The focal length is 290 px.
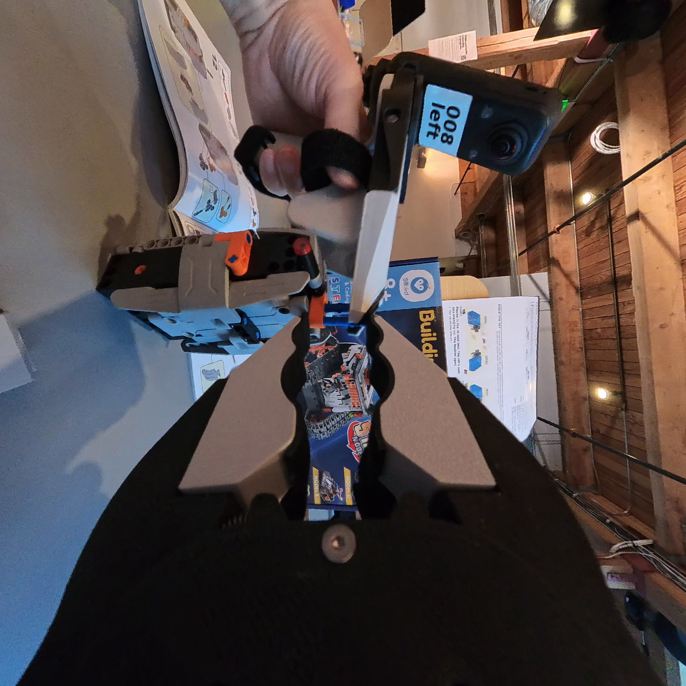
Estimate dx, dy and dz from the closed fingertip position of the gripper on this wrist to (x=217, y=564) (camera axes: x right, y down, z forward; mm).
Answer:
(-19, 50, -105)

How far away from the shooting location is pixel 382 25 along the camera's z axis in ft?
5.993

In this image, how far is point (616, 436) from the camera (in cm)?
331.3

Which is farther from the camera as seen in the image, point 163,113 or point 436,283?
point 436,283

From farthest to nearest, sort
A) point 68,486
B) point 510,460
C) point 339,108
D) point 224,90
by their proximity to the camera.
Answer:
point 224,90, point 339,108, point 68,486, point 510,460

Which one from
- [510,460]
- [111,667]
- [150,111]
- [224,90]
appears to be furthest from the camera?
[224,90]

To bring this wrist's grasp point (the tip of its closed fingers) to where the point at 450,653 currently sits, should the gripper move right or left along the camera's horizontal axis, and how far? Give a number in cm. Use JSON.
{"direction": "right", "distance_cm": 1.6}

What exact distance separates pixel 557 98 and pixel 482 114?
1.53 inches

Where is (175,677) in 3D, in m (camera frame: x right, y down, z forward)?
(-0.022, 0.043, 0.037)

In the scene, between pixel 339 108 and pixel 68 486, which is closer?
pixel 68 486

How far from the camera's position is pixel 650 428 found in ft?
8.471

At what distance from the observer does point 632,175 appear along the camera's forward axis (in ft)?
7.732

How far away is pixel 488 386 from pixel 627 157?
3566 mm

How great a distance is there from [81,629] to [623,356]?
439.6cm

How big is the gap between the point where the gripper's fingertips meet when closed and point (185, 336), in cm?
9.2

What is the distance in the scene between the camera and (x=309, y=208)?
15.5 cm

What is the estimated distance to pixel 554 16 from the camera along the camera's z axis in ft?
7.906

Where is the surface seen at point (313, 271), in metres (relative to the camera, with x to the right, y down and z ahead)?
(-0.014, -0.034, 0.139)

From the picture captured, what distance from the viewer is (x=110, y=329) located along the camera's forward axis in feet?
0.498

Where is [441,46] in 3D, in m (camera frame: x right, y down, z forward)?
(0.940, -2.823, 2.738)

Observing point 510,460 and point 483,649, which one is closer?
point 483,649

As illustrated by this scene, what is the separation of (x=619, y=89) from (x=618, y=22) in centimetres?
54.7

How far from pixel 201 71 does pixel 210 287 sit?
24.5 centimetres

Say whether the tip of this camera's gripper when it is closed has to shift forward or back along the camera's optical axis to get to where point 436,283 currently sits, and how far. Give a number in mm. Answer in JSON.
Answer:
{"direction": "forward", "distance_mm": 222}

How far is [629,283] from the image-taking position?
303.5cm

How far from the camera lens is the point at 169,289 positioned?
0.140 meters

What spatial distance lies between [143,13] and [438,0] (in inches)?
277.09
